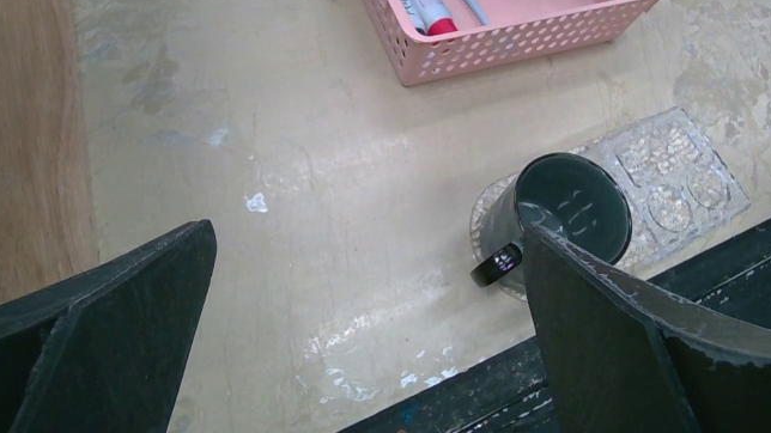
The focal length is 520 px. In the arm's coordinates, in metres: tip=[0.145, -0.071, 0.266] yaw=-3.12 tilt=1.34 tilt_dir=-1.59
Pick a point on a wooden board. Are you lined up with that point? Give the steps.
Wooden board: at (6, 71)
Where the gripper would land if lowered straight down: (320, 350)
Error right in the picture ≈ -0.270 m
Error up in the picture ≈ 0.206 m
Picture right, in the arm's axes = (cos(yaw), sin(yaw)) = (cos(-3.12), sin(-3.12)) = (-1.000, -0.022)
Picture up, in the arm's axes = (-sin(yaw), cos(yaw)) = (0.022, -1.000)
Move = error right · picture right + error up · picture up = -0.270 · (-1.000, -0.022) + 0.206 · (0.022, -1.000) = (0.275, -0.200) m
Goal = tip + move = (0.145, -0.071) + (0.275, -0.200) = (0.420, -0.271) m
Distance to move = √(0.275² + (-0.200)²) = 0.340 m
Lined up (within 0.02 m)? 0.340 ≥ 0.02, so no
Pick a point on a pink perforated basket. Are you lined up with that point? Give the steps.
Pink perforated basket: at (559, 25)
Where the gripper would land if lowered straight down: (320, 350)
Error right in the picture ≈ 0.204 m
Error up in the picture ≈ 0.287 m
Picture right, in the arm's axes = (cos(yaw), sin(yaw)) = (cos(-3.12), sin(-3.12)) = (-1.000, -0.022)
Picture up, in the arm's axes = (-sin(yaw), cos(yaw)) = (0.022, -1.000)
Move = error right · picture right + error up · picture up = 0.204 · (-1.000, -0.022) + 0.287 · (0.022, -1.000) = (-0.198, -0.291) m
Goal = tip + move = (0.145, -0.071) + (-0.198, -0.291) = (-0.053, -0.362) m
Distance to move = √((-0.198)² + (-0.291)²) = 0.352 m
Lined up (within 0.02 m)? 0.352 ≥ 0.02, so no
